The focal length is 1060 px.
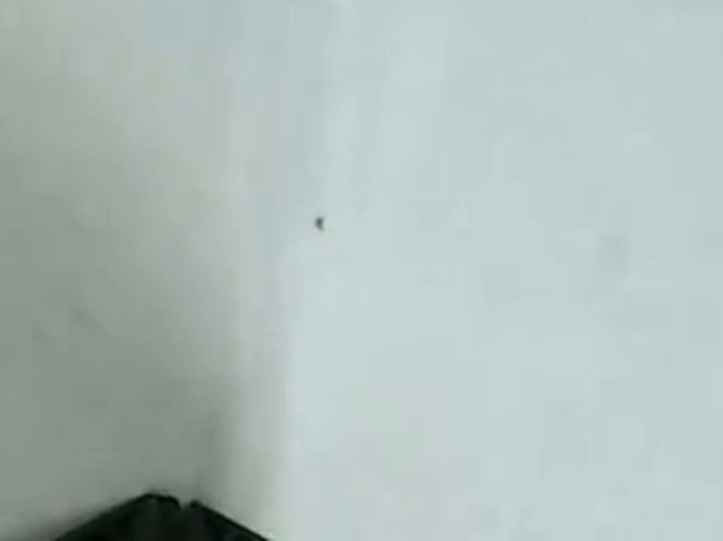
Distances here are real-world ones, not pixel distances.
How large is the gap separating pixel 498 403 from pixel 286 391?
1.14 inches

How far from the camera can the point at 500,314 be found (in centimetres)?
14.3

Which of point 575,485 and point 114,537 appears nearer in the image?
point 114,537

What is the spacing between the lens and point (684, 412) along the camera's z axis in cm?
15.1

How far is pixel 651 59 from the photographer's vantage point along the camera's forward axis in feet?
0.456

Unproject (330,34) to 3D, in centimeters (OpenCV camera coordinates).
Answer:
(-0.4, -2.8, 13.1)

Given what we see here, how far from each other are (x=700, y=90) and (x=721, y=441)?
4.8 centimetres

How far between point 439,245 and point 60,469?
2.27 inches

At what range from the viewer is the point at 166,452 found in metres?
0.138

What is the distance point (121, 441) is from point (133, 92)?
0.147 ft

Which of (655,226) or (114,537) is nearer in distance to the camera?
(114,537)

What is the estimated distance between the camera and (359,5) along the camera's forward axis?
131 millimetres

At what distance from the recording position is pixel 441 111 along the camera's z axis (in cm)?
13.6

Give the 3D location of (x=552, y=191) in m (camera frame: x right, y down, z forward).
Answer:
(0.024, -0.010, 0.140)

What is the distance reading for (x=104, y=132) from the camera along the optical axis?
128 mm

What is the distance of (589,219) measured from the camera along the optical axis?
0.466ft

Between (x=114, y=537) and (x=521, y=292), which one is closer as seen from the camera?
(x=114, y=537)

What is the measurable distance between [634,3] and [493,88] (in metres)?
0.019

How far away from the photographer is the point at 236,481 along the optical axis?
0.141 m

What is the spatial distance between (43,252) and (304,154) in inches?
1.37

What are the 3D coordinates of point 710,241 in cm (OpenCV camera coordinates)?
(4.5, -0.3, 14.6)
